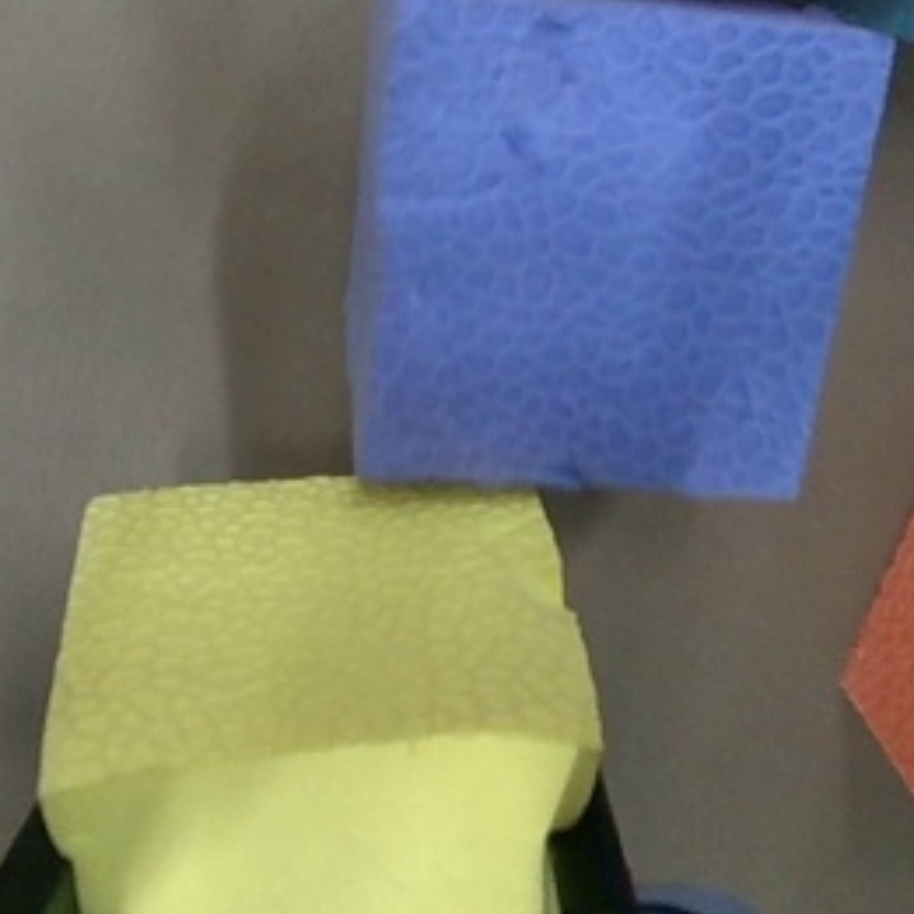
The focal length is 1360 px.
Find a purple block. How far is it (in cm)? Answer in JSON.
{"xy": [614, 229], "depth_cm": 15.9}
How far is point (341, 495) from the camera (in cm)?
17.3
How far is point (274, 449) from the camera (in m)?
0.23
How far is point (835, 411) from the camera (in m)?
0.24
